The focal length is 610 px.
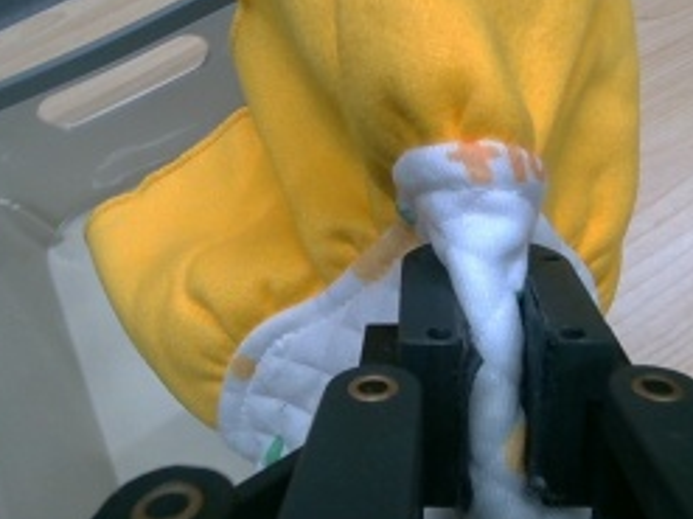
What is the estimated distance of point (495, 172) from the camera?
0.272 ft

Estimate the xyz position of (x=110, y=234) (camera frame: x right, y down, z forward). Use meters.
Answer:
(-0.068, -0.007, 0.186)

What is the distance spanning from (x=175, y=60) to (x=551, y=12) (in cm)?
31.2

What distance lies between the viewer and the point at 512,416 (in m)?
0.083

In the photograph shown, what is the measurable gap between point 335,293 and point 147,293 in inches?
2.69

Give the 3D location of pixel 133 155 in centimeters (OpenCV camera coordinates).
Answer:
(-11.2, -5.5, 33.6)

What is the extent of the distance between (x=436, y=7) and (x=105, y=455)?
0.271m

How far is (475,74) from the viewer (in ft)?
0.274

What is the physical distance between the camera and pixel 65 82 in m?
0.287

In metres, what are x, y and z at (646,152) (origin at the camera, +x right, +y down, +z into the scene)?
(0.160, -0.057, 0.307)

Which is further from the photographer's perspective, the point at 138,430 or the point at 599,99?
the point at 138,430

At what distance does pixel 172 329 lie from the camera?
6.50 inches

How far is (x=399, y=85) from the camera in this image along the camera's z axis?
0.277 ft

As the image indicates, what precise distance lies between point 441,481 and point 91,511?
0.739ft

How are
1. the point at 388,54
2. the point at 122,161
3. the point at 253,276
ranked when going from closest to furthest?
the point at 388,54
the point at 253,276
the point at 122,161

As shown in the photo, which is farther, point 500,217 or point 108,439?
point 108,439

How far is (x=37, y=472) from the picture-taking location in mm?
245

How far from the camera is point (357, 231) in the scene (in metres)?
0.130

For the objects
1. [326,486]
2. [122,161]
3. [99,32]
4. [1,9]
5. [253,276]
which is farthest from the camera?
[1,9]

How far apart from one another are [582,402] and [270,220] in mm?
110

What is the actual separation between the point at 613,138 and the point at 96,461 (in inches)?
10.03

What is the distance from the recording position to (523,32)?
0.092 m
